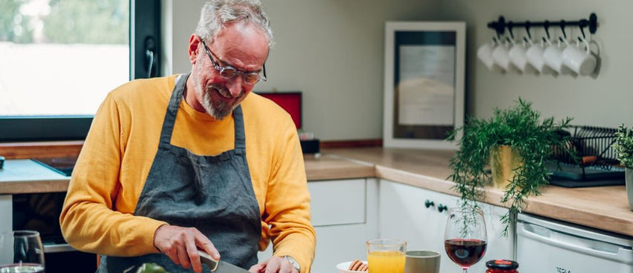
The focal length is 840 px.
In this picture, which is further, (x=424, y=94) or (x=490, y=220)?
(x=424, y=94)

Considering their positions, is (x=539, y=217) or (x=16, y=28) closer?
(x=539, y=217)

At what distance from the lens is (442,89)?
3801 millimetres

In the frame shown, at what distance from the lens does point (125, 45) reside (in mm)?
3624

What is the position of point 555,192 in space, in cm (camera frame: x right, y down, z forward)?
(70, 17, 248)

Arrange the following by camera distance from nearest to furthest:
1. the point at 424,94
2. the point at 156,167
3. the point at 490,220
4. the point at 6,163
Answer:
the point at 156,167 < the point at 490,220 < the point at 6,163 < the point at 424,94

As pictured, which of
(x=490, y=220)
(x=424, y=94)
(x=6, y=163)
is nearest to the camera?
(x=490, y=220)

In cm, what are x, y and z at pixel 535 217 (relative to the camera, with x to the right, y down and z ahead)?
(63, 23, 243)

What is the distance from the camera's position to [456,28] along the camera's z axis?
149 inches

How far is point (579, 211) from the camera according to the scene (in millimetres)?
2215

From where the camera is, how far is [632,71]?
2.90 m

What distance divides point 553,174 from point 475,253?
1.21m

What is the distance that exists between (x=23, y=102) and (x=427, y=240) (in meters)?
1.77

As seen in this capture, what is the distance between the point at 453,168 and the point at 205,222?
93 centimetres

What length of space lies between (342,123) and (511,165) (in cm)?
146

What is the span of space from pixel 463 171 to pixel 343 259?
778mm

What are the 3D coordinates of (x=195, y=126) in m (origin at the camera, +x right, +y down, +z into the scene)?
(-0.31, -0.03, 2.15)

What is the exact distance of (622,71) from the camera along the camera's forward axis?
2948 millimetres

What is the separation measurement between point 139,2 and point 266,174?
167 cm

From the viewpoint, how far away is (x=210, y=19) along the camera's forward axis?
6.61 feet

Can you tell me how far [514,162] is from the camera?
2.51m

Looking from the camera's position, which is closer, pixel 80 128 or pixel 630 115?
pixel 630 115

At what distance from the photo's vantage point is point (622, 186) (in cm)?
263
